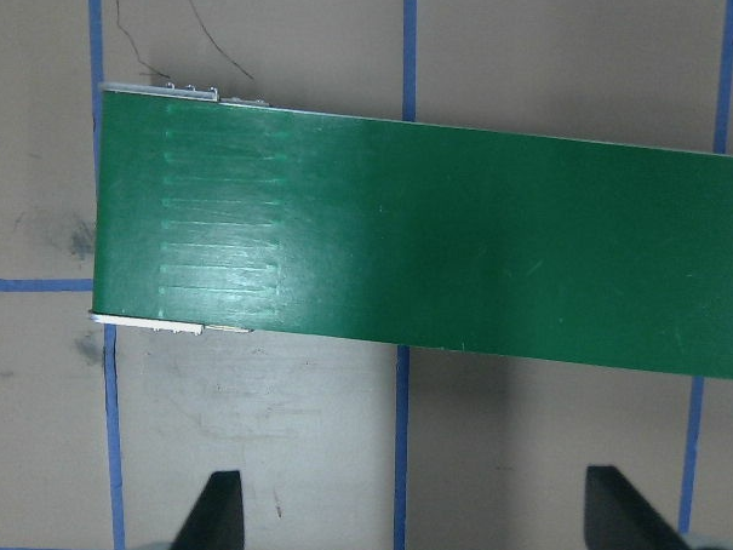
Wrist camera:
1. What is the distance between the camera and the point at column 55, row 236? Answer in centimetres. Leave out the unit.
45
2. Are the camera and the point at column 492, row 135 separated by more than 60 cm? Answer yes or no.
no
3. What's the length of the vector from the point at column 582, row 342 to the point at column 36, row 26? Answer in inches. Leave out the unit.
19
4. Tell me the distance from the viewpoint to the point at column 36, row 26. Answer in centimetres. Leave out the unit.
44
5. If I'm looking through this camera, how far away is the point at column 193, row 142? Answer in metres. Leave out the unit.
0.38
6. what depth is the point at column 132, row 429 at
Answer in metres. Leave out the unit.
0.47
